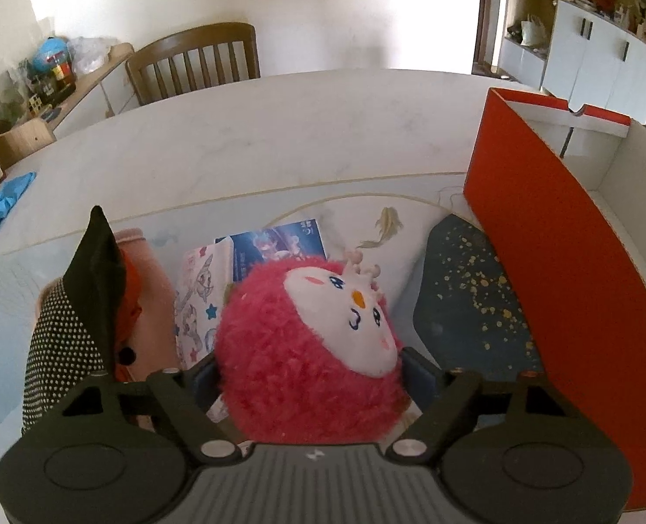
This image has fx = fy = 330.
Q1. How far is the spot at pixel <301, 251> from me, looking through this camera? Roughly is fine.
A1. I'd estimate 21 cm.

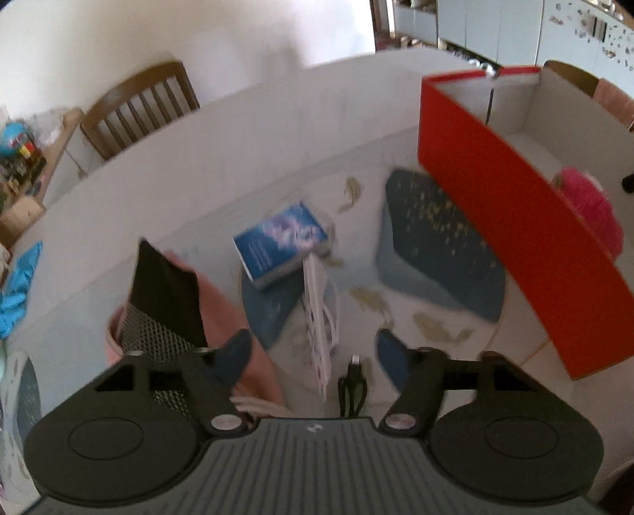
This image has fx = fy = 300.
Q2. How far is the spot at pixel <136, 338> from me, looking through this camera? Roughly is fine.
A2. I'd estimate 17 cm.

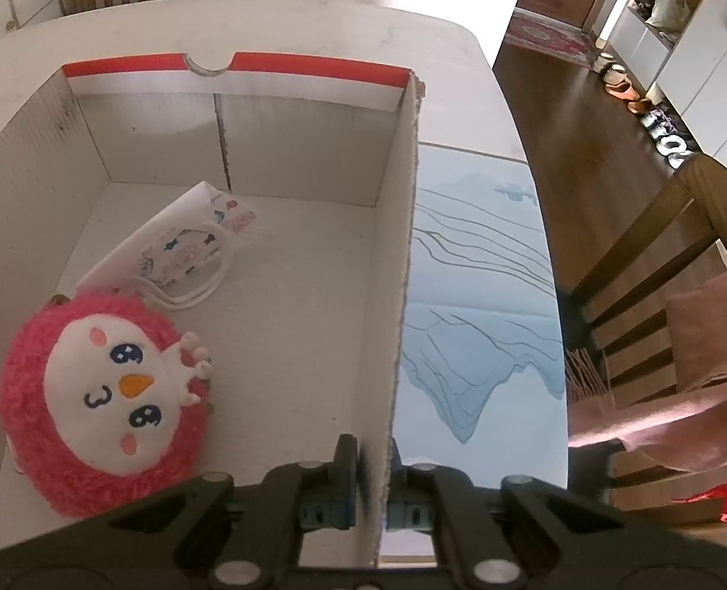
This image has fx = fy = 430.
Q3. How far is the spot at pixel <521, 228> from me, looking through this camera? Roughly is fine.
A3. I'd estimate 30 cm.

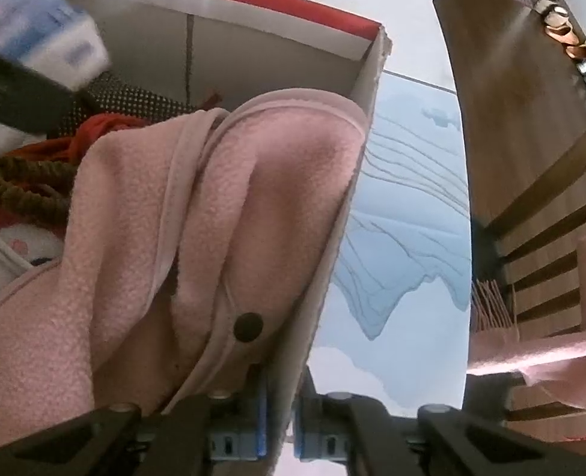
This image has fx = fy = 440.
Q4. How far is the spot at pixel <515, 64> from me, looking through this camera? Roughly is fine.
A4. I'd estimate 173 cm.

